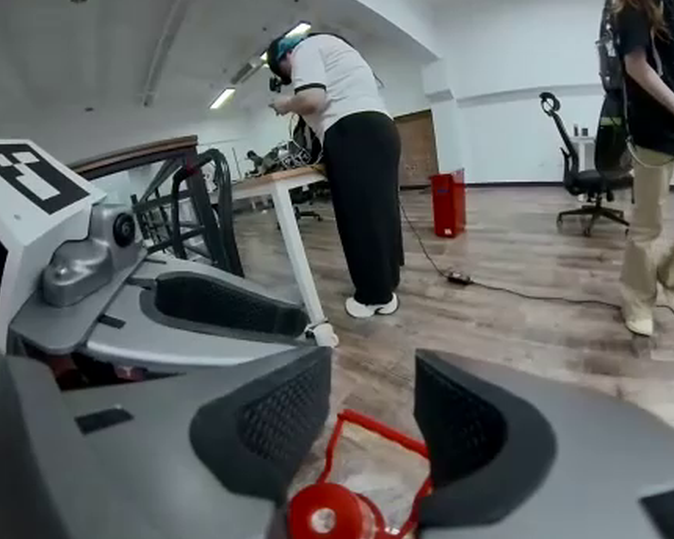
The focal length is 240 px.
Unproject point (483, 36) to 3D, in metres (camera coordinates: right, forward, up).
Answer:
(2.035, 2.017, 3.309)

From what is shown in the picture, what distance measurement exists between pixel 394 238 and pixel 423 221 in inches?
60.06

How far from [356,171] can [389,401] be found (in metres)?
0.843

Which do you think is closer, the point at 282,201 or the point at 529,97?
the point at 282,201

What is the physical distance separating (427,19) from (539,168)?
2.803m

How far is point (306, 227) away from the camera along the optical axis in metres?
3.196

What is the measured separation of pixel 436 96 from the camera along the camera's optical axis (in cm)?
287.4

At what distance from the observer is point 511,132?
8.475ft

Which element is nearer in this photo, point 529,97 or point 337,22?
point 529,97

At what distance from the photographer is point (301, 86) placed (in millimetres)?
738

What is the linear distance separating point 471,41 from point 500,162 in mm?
1953

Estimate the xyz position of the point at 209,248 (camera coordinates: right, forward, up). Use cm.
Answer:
(-65.7, 115.9, 9.5)

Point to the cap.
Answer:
(326,522)

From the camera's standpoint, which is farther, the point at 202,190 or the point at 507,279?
the point at 507,279

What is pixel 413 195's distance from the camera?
373.7 cm

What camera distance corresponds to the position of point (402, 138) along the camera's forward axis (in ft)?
12.652

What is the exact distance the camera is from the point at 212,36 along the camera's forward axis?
2.687m

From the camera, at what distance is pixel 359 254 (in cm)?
101.3
